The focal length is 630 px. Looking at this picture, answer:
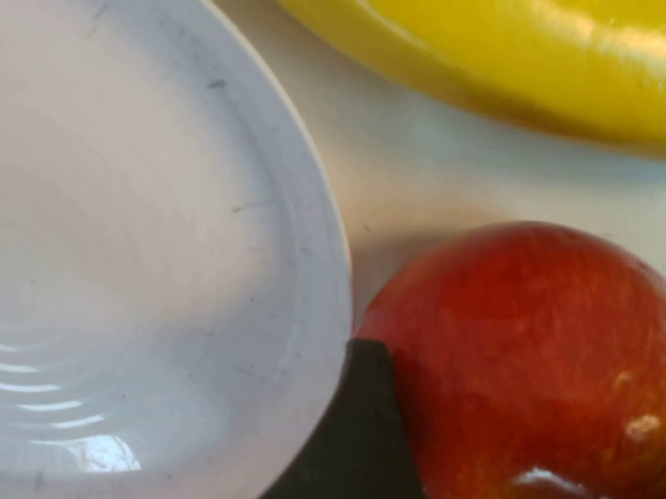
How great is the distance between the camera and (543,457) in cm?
9.1

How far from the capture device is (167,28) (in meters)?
0.140

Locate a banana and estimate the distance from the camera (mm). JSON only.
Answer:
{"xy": [500, 53], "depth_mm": 111}

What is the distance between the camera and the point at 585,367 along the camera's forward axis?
9.2 cm

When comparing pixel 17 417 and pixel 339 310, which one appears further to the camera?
pixel 17 417

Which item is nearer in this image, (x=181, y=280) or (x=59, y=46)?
(x=59, y=46)

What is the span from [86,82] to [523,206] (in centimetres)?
10.9

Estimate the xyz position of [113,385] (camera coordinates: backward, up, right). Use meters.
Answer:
(-0.184, -0.035, -0.062)

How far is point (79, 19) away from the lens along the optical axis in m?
0.141

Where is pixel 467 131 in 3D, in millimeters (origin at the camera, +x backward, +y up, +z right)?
(-152, 32, 33)

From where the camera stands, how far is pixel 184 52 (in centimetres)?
14.3

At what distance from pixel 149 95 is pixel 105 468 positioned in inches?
4.62

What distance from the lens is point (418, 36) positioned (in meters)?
0.111

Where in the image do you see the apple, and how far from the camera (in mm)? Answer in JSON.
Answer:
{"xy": [510, 355], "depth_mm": 95}

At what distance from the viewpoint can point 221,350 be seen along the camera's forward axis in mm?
178

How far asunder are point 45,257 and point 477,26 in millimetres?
122

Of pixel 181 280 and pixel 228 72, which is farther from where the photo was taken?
pixel 181 280

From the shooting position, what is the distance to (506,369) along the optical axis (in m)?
0.095
